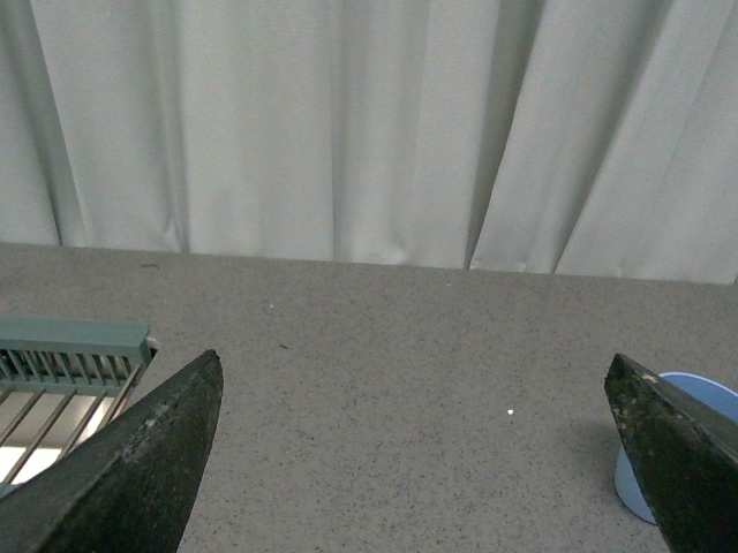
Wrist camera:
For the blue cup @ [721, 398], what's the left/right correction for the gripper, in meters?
right: 0.260 m

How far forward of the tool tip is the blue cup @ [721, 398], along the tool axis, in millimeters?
about 179 mm

